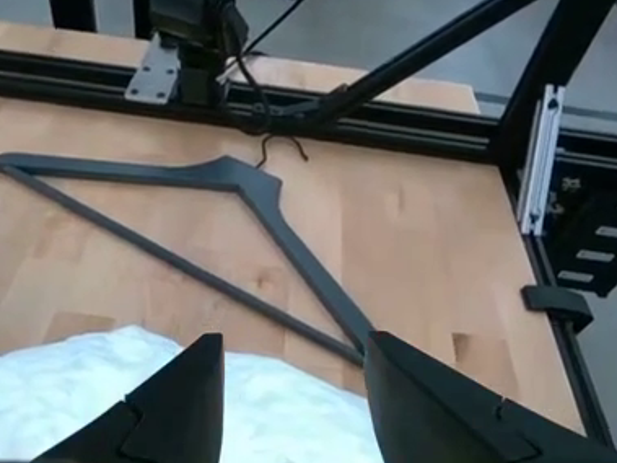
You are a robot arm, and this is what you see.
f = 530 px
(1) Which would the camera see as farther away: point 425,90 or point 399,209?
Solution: Point 425,90
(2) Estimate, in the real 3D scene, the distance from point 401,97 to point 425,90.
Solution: Around 47 mm
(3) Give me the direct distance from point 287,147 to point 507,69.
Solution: Around 2732 mm
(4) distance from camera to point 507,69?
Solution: Around 3009 mm
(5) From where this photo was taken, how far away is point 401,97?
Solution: Around 727 mm
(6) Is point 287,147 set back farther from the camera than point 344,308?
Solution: Yes
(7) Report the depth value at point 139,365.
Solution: Around 325 mm
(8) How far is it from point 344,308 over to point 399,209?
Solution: Around 163 mm
